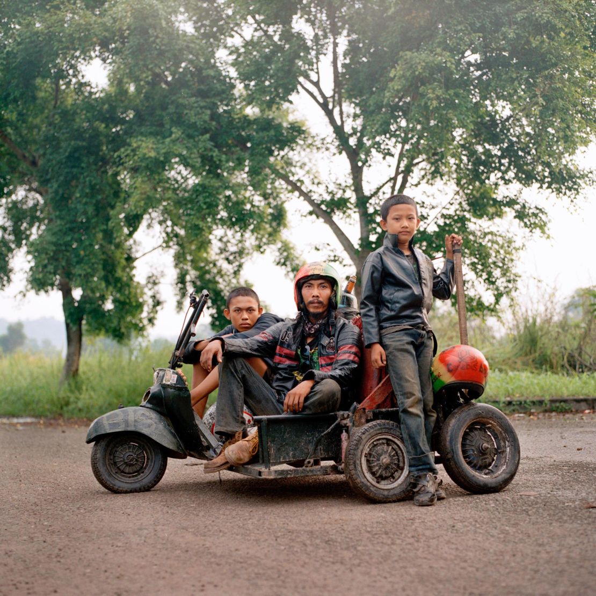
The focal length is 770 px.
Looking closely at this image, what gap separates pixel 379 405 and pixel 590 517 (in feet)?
5.23

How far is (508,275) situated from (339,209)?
3.73 metres

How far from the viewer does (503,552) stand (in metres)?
3.60

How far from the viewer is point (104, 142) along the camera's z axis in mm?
16734

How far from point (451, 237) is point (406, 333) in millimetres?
894

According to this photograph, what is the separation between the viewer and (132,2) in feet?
47.6

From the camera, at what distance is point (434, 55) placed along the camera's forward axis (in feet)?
42.7

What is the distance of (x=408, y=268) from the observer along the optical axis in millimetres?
5375

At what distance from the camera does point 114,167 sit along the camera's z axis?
16531 millimetres

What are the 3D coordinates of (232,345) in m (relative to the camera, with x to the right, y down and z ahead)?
(-0.48, 0.35, 5.62)

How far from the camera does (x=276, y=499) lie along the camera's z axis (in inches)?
219

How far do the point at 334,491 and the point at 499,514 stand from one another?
1567 millimetres

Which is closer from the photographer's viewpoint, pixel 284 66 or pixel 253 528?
pixel 253 528

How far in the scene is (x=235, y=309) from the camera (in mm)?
6441

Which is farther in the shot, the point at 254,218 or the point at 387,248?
the point at 254,218

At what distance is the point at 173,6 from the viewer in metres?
15.1

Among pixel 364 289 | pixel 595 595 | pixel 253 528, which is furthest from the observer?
pixel 364 289

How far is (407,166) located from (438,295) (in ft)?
31.5

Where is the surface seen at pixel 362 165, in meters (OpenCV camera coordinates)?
(1.29, -2.65, 15.34)

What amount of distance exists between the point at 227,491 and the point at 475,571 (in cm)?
301

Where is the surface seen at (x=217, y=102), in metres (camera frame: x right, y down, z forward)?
(-1.63, -3.94, 15.52)

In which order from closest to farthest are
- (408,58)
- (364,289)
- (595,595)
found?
1. (595,595)
2. (364,289)
3. (408,58)
